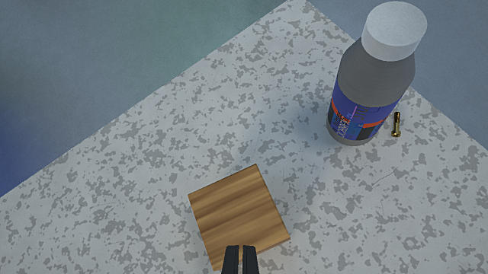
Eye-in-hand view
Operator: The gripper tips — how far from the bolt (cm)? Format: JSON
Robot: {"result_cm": 19.7}
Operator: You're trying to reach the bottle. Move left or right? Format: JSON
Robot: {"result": "right"}
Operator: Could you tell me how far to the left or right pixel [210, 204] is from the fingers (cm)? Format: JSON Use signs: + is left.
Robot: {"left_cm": 2.3}
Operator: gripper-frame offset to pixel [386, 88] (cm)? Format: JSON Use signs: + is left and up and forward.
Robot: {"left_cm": -8.8, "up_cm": 6.2, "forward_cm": 6.8}
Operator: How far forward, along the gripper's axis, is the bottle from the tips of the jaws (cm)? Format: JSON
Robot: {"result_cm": 6.5}
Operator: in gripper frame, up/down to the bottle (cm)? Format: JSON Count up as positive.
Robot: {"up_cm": 7.2}
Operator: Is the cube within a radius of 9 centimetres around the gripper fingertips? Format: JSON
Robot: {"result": true}
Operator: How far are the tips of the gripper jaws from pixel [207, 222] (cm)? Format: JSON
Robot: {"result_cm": 7.7}
